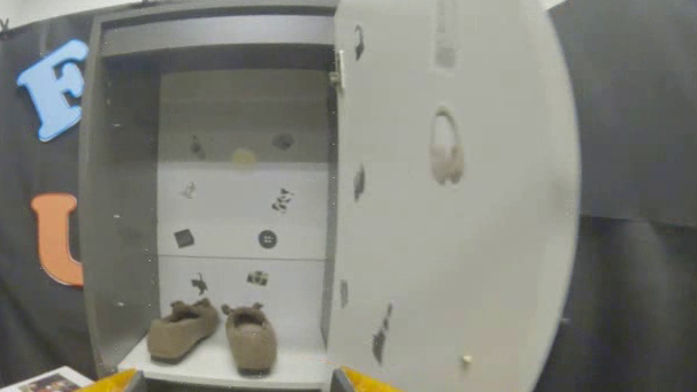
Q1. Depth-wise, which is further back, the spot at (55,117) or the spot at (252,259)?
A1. The spot at (55,117)

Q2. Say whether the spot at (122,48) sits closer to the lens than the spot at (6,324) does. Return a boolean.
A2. True

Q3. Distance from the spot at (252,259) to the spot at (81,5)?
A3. 53.7 in

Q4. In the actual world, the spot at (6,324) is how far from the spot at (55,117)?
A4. 34.5 in

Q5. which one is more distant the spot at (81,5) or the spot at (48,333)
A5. The spot at (81,5)

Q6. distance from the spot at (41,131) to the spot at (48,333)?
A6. 31.7 in

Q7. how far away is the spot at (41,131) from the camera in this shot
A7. 37.1 in

